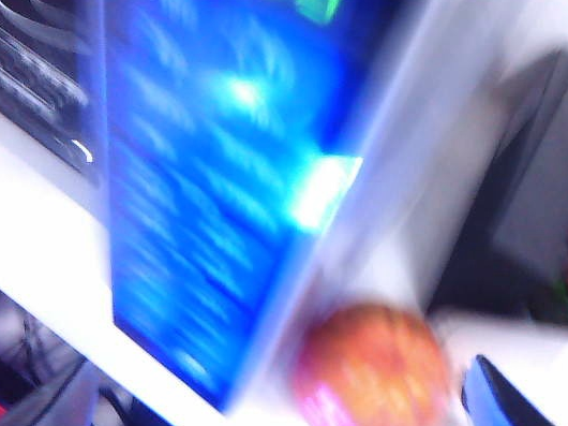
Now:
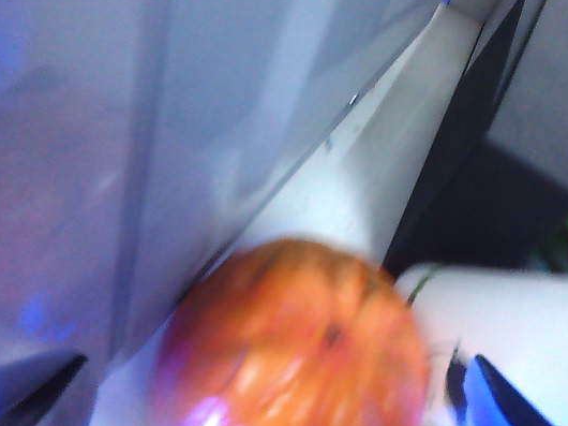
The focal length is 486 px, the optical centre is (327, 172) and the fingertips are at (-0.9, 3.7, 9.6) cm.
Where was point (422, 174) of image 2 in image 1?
[456, 247]
